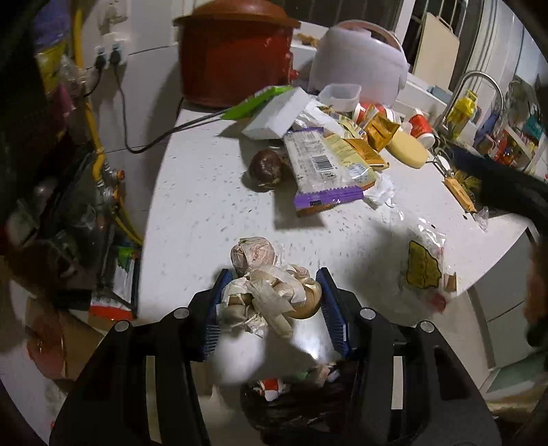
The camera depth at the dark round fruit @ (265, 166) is 20 centimetres.
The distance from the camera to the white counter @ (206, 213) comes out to 19 centimetres.
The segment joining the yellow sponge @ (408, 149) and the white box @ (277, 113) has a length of 28 centimetres.
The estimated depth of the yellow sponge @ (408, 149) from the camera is 32 centimetres.
